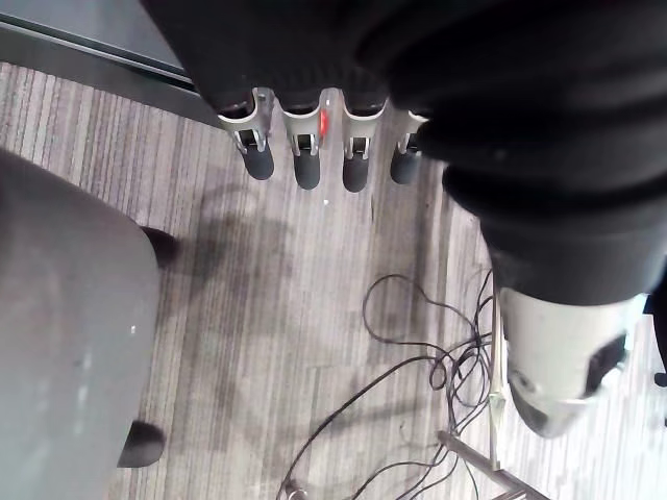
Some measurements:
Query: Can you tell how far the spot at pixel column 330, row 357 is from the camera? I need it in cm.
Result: About 66.5 cm
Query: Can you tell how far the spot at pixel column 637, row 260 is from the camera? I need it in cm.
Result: About 6.7 cm
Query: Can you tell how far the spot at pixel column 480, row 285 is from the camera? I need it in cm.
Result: About 83.7 cm
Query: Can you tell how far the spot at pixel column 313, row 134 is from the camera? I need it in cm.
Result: About 14.1 cm
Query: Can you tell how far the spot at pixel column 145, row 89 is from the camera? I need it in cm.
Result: About 46.1 cm
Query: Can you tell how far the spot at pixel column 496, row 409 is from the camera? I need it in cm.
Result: About 65.0 cm
